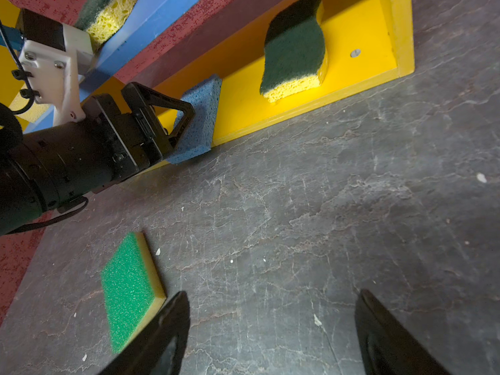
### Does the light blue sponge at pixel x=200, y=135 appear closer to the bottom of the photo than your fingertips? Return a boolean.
false

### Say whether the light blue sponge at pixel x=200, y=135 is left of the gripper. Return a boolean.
true

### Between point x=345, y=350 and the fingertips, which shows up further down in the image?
point x=345, y=350

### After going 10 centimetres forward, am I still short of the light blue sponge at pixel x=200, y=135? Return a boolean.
true

